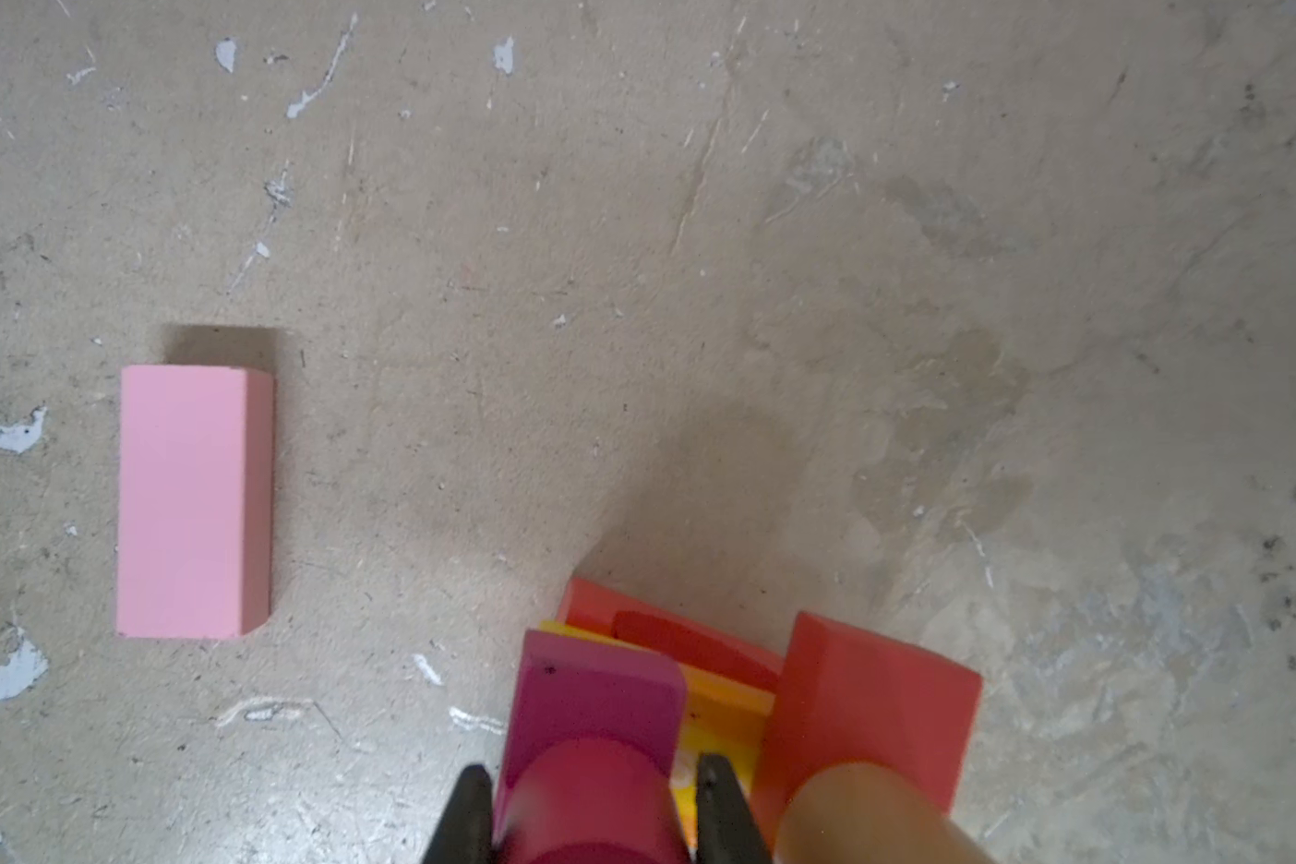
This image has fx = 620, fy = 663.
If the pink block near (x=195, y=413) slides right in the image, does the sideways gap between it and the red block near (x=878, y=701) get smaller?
yes

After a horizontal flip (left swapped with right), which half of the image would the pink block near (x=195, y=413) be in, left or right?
right

